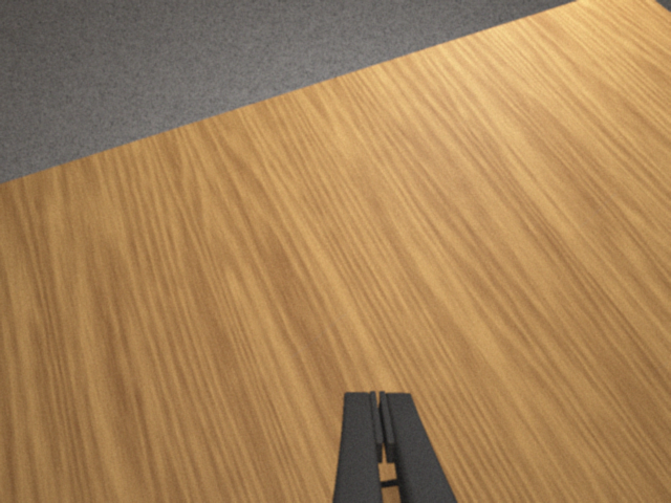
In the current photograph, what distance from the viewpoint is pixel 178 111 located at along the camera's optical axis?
5.496 feet

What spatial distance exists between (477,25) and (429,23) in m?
0.20

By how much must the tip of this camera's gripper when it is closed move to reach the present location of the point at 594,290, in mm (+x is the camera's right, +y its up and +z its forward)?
(233, 2, 309)

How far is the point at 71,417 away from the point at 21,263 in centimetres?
16.4

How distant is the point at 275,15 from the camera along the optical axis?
1.95 m

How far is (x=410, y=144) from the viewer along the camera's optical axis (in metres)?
0.51

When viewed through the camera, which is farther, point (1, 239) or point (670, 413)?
point (1, 239)

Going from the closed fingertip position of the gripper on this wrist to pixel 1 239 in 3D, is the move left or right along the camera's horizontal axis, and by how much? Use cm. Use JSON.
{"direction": "left", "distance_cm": 33.9}

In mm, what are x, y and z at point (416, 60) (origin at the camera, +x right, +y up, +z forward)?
(103, 243, 579)

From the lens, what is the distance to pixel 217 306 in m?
0.42

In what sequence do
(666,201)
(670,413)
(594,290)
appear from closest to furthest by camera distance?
1. (670,413)
2. (594,290)
3. (666,201)

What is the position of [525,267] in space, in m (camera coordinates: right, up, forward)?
(0.183, -0.016, 0.439)

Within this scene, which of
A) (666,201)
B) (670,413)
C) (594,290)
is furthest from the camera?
(666,201)

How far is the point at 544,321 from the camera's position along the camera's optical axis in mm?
413

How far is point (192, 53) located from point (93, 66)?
38.1 cm

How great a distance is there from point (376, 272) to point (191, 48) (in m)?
1.75

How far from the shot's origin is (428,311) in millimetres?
416

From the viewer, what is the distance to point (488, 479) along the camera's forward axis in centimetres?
35.1

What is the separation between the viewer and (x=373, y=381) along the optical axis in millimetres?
385

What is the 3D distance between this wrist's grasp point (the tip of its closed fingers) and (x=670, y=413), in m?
0.38

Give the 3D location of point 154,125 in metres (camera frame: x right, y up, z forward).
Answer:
(-0.651, 0.455, 1.642)

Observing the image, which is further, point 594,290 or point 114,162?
point 114,162

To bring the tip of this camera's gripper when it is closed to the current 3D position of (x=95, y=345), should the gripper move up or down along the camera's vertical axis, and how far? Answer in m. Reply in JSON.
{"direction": "down", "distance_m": 0.043}

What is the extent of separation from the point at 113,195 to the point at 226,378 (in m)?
0.23

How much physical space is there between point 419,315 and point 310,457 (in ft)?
0.50

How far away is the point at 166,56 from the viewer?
1.82 metres
